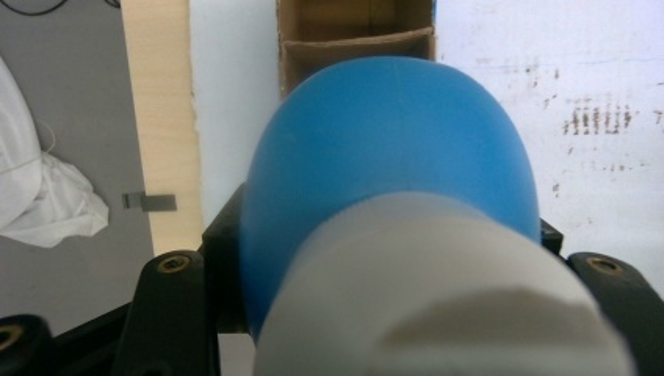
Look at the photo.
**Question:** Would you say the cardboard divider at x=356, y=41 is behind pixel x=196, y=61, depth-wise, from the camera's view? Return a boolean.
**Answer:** false

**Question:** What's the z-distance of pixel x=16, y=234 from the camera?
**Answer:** around 1123 millimetres

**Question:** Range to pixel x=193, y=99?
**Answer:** around 394 millimetres

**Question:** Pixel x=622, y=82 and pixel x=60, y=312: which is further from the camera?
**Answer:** pixel x=60, y=312

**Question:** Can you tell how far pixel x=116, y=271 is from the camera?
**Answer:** around 1165 millimetres

